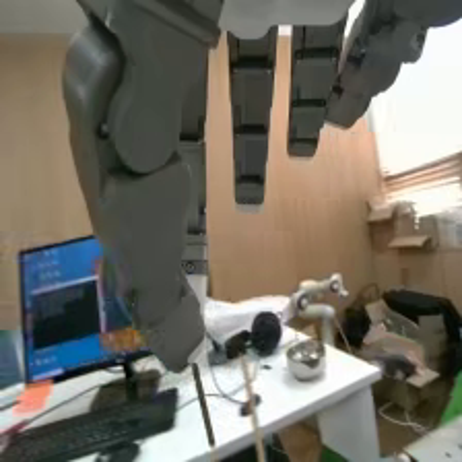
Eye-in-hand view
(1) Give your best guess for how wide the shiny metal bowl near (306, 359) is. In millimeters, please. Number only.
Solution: 98
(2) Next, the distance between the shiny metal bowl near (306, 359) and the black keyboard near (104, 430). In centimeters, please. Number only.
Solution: 53.4
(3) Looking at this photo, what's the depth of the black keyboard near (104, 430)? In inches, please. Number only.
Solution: 27.7
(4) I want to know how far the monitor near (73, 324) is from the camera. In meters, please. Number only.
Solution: 0.883
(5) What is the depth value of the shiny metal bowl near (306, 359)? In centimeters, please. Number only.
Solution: 75.4
